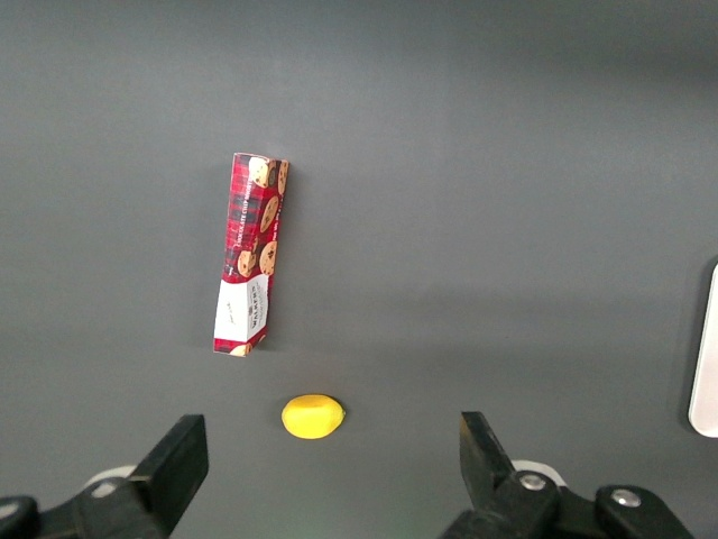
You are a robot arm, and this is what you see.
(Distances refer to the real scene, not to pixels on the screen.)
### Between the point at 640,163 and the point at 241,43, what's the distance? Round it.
51 centimeters

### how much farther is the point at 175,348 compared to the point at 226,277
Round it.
10 centimeters

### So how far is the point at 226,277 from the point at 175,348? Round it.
17 centimeters

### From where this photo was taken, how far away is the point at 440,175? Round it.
54 centimeters

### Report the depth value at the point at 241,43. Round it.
51 centimeters

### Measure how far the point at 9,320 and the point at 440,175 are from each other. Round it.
58 centimeters

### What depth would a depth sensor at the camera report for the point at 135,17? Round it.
50 centimeters

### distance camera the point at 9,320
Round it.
56 centimeters

